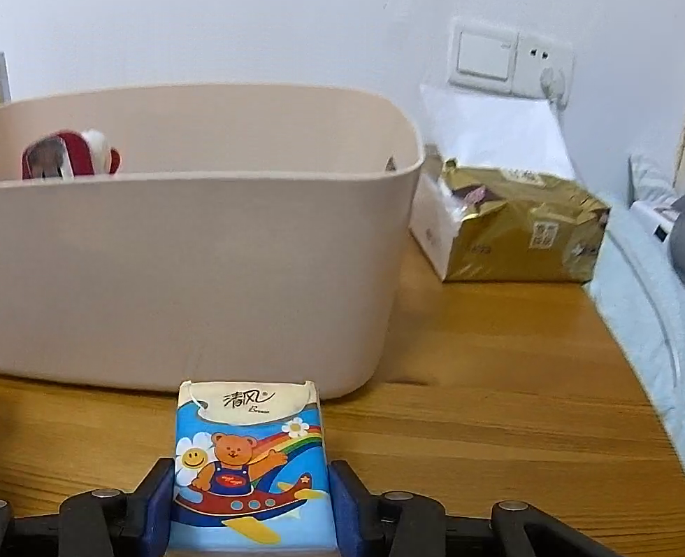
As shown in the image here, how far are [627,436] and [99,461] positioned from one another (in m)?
0.274

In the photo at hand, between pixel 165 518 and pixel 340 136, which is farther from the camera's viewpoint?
pixel 340 136

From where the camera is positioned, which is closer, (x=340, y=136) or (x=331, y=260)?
(x=331, y=260)

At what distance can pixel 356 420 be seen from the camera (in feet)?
0.808

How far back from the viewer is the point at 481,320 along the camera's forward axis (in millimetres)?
333

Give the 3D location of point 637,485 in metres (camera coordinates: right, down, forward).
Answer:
(0.156, 0.097, 0.222)

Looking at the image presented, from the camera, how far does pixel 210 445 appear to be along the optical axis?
0.427ft

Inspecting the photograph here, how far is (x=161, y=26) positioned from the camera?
59.8cm

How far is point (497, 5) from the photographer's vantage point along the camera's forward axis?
0.599 meters

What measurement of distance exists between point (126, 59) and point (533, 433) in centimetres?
64.5

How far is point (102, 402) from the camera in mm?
237

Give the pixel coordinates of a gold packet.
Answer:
[518, 232]

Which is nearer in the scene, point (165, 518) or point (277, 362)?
point (165, 518)

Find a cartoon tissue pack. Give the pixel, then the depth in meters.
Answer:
[249,477], 0.124 meters

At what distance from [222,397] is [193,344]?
3.01 inches

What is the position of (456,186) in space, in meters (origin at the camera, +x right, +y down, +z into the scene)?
(0.082, -0.066, 0.361)

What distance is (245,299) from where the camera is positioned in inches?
8.00

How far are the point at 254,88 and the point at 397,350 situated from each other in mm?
205

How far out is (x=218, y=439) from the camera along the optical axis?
13.2 cm
